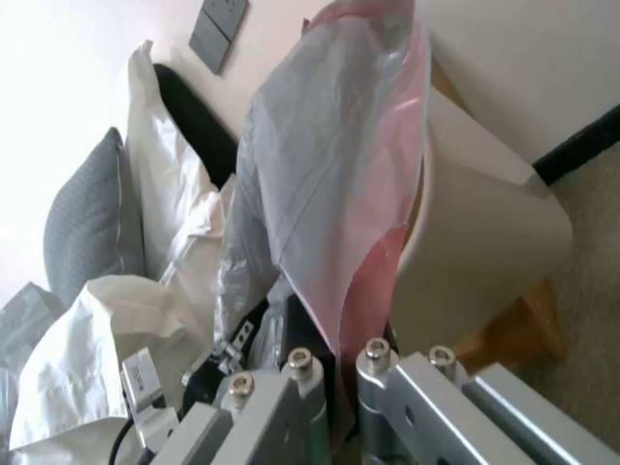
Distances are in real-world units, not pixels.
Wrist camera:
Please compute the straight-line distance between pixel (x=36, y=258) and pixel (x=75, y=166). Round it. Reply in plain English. Roughly 36 cm.
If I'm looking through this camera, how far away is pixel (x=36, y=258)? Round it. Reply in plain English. The depth is 125 cm.
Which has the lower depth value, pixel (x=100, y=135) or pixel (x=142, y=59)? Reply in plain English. The closer one is pixel (x=142, y=59).
